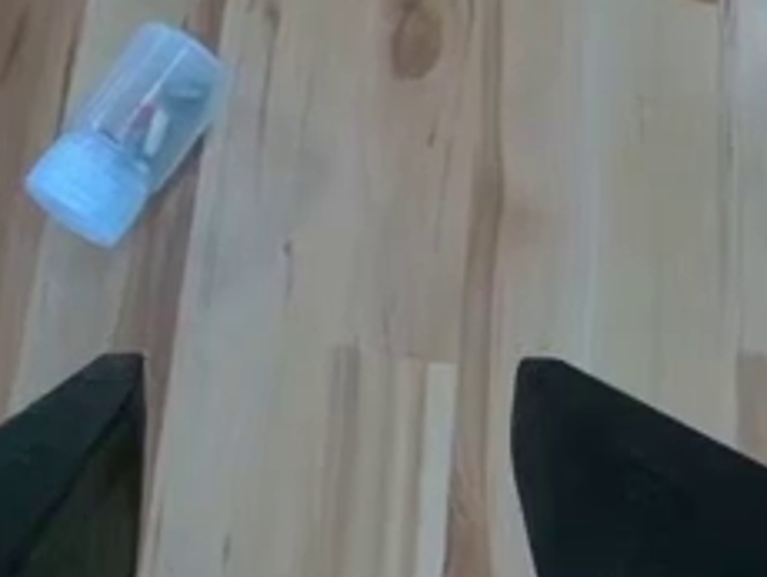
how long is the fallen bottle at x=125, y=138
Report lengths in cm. About 6.7 cm
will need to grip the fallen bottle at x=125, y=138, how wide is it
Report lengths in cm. About 3.3 cm
